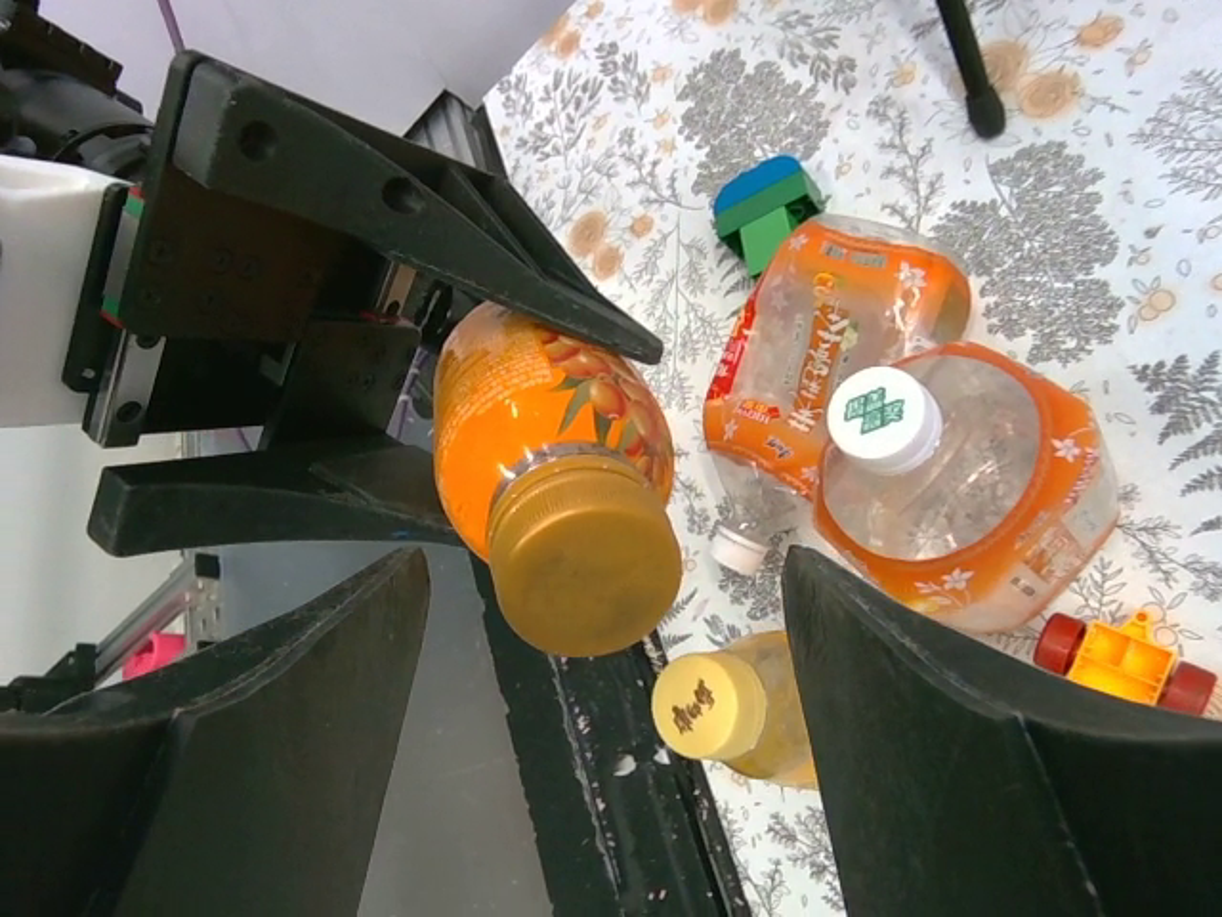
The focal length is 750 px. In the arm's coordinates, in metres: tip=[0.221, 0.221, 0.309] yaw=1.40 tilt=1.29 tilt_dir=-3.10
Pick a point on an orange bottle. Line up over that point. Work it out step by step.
Orange bottle: pixel (554, 463)
Going straight down, the gripper lands at: (605, 563)
Gap right in the picture: about -0.011 m
Gap up in the picture: about 0.022 m
Picture right, in the arm's axes = (cos(yaw), sin(yaw)) = (cos(1.40), sin(1.40)) = (0.170, 0.985)
Picture up, in the arm's axes = (-sin(yaw), cos(yaw)) = (-0.985, 0.170)
Move = gap right * picture right + gap up * picture up = -0.011 * (0.170, 0.985) + 0.022 * (-0.985, 0.170) = (-0.024, -0.007) m
Target = tip + move = (0.221, 0.221) + (-0.024, -0.007) = (0.197, 0.214) m
Distance to move = sqrt((-0.024)^2 + (-0.007)^2) = 0.025 m
Lined up before the move (within 0.02 m)? 0.025 >= 0.02, so no
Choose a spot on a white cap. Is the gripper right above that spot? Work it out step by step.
White cap: pixel (884, 419)
Going straight down, the gripper lands at: (605, 563)
Gap right in the picture: about 0.033 m
Gap up in the picture: about 0.054 m
Picture right, in the arm's axes = (cos(yaw), sin(yaw)) = (cos(1.40), sin(1.40)) = (0.170, 0.985)
Picture up, in the arm's axes = (-sin(yaw), cos(yaw)) = (-0.985, 0.170)
Move = gap right * picture right + gap up * picture up = 0.033 * (0.170, 0.985) + 0.054 * (-0.985, 0.170) = (-0.048, 0.042) m
Target = tip + move = (0.221, 0.221) + (-0.048, 0.042) = (0.173, 0.263) m
Distance to move = sqrt((-0.048)^2 + 0.042^2) = 0.064 m
Lined up (within 0.02 m)? 0.064 >= 0.02, so no
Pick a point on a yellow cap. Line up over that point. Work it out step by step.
Yellow cap: pixel (583, 549)
Going straight down, the gripper lands at: (605, 563)
Gap right in the picture: about -0.002 m
Gap up in the picture: about 0.003 m
Picture right, in the arm's axes = (cos(yaw), sin(yaw)) = (cos(1.40), sin(1.40)) = (0.170, 0.985)
Picture up, in the arm's axes = (-sin(yaw), cos(yaw)) = (-0.985, 0.170)
Move = gap right * picture right + gap up * picture up = -0.002 * (0.170, 0.985) + 0.003 * (-0.985, 0.170) = (-0.003, -0.001) m
Target = tip + move = (0.221, 0.221) + (-0.003, -0.001) = (0.218, 0.220) m
Distance to move = sqrt((-0.003)^2 + (-0.001)^2) = 0.003 m
Lined up before the move (within 0.02 m)? 0.003 < 0.02, so yes
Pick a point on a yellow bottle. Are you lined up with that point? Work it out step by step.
Yellow bottle: pixel (728, 705)
Going straight down, the gripper lands at: (605, 563)
Gap right in the picture: about -0.014 m (as if seen from straight overhead; perspective puts the point's pixel right of the landing spot)
Gap up in the picture: about -0.025 m
Picture right, in the arm's axes = (cos(yaw), sin(yaw)) = (cos(1.40), sin(1.40)) = (0.170, 0.985)
Picture up, in the arm's axes = (-sin(yaw), cos(yaw)) = (-0.985, 0.170)
Move = gap right * picture right + gap up * picture up = -0.014 * (0.170, 0.985) + (-0.025) * (-0.985, 0.170) = (0.022, -0.018) m
Target = tip + move = (0.221, 0.221) + (0.022, -0.018) = (0.243, 0.203) m
Distance to move = sqrt(0.022^2 + (-0.018)^2) = 0.028 m
Lined up (within 0.02 m)? 0.028 >= 0.02, so no
